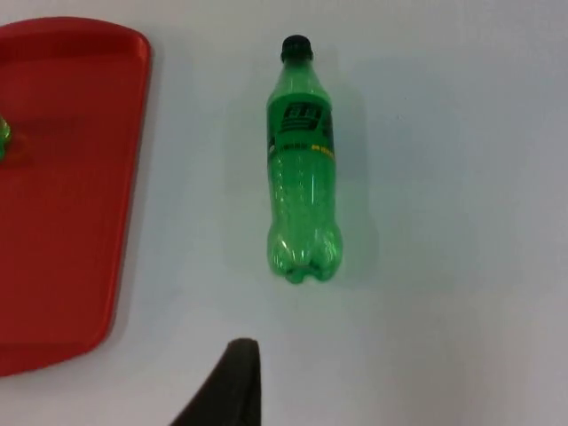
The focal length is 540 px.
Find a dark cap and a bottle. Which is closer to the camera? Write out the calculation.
Dark cap: pixel (296, 48), depth ≈ 51.3 cm
Bottle: pixel (304, 235), depth ≈ 42.0 cm
Comparison: 42.0 < 51.3
Closer to the camera: bottle
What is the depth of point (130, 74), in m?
0.585
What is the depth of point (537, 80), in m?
0.514
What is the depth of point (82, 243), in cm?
50.2
